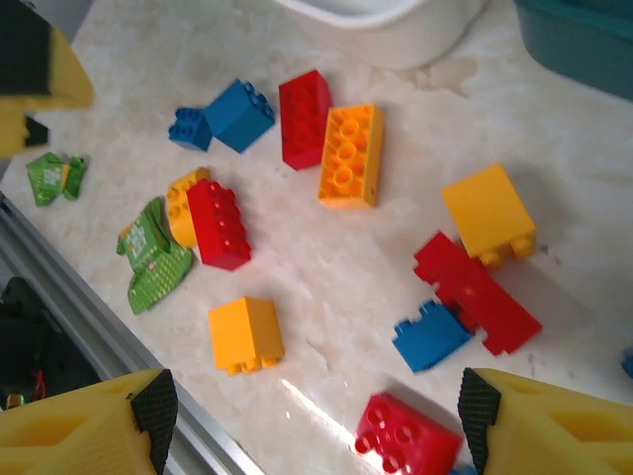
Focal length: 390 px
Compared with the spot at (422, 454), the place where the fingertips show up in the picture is higher.
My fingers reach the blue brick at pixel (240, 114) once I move 6 cm left, 3 cm up and 23 cm forward.
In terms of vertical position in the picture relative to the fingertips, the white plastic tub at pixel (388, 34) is further up.
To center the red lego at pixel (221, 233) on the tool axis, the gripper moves 7 cm left and 4 cm down.
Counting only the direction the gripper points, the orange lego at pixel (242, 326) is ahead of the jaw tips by 12 cm.
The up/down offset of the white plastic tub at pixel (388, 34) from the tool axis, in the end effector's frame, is 8 cm up.
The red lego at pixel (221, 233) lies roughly 19 cm from the fingertips.
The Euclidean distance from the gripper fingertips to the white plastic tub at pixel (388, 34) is 20 cm.
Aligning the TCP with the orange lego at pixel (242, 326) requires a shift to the left.
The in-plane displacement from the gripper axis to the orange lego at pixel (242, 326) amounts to 5 cm left and 8 cm down.
